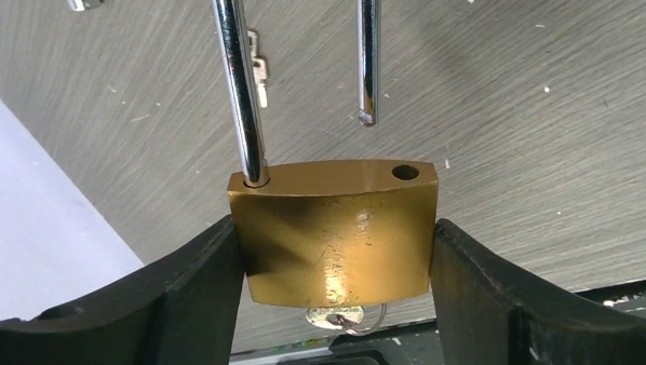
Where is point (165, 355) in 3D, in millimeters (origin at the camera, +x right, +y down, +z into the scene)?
(-28, 31, 84)

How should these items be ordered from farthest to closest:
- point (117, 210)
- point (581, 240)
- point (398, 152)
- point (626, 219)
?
point (117, 210) > point (398, 152) > point (581, 240) > point (626, 219)

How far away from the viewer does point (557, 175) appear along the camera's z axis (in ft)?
0.841

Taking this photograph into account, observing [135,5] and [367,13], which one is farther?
[135,5]

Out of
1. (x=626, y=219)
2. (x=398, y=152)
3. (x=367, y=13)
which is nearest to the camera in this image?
(x=367, y=13)

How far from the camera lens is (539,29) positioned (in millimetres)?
221

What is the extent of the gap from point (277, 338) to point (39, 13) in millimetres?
427

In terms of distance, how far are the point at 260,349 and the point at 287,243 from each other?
20.47 inches

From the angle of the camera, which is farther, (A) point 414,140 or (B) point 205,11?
(B) point 205,11

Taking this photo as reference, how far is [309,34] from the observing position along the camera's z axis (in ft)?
0.982

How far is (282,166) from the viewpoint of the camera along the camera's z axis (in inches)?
5.48

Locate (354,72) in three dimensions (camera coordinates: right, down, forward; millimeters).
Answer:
(21, -70, 296)

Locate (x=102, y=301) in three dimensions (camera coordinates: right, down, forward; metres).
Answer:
(-0.038, 0.021, 0.083)

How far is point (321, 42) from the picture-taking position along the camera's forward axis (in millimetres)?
298

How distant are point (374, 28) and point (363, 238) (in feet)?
0.190

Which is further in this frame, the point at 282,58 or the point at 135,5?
the point at 135,5

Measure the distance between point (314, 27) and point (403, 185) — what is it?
0.645 feet

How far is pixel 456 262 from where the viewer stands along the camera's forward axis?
0.114 meters

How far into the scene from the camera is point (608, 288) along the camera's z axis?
27.9 cm

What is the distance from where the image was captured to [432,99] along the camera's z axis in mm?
275

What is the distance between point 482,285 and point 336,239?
4.9 centimetres

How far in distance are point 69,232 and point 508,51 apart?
26.76 inches

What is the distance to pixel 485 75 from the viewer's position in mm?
248
